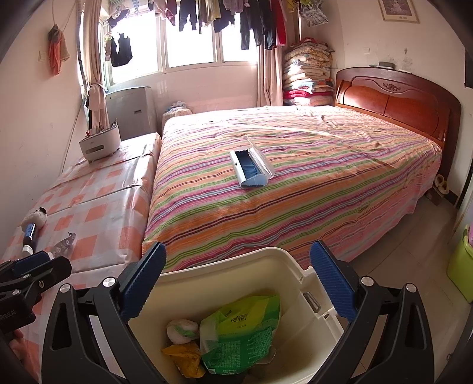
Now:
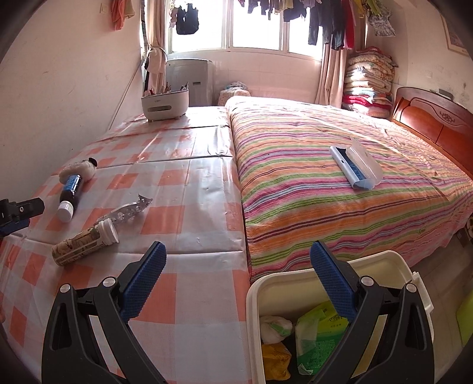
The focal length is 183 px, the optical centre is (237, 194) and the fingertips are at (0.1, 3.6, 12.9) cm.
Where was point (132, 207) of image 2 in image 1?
[64, 242]
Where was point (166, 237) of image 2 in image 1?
[83, 259]
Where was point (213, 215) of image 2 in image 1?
[111, 239]
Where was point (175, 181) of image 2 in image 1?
[96, 216]
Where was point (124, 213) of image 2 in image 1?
[60, 247]
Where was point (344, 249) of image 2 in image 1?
[245, 250]
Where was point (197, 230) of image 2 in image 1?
[100, 252]
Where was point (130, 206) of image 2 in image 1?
[62, 241]
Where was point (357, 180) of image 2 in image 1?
[244, 179]
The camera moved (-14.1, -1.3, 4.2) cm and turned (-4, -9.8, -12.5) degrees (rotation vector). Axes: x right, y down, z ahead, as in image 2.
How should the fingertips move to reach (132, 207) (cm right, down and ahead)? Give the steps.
Same point in image 1: (64, 242)
Lens distortion: too large to triangulate
Depth ≈ 22.1 cm
Right of the camera ≈ -14.4 cm
Down from the camera ≈ 1.9 cm
Offset = (right, down, depth) − fingertips = (-14.4, 1.9, 22.1) − (0.1, 3.6, 12.9) = (-14.5, -1.7, 9.2) cm
Between the fingers? no
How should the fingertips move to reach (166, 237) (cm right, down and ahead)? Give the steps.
Same point in image 1: (83, 259)
Lens distortion: too large to triangulate
Depth ≈ 20.6 cm
Right of the camera ≈ -8.7 cm
Down from the camera ≈ 5.2 cm
Offset = (right, down, depth) − fingertips = (-8.7, 5.2, 20.6) − (0.1, 3.6, 12.9) = (-8.8, 1.6, 7.7) cm
Between the fingers? no
